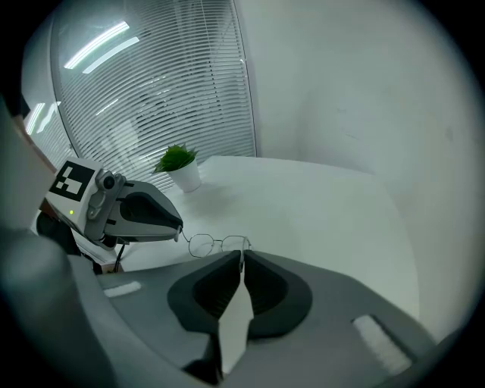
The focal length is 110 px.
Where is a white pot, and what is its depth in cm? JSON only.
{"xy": [187, 178], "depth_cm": 34.9}
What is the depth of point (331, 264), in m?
0.157
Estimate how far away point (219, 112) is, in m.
0.526
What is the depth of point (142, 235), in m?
0.114
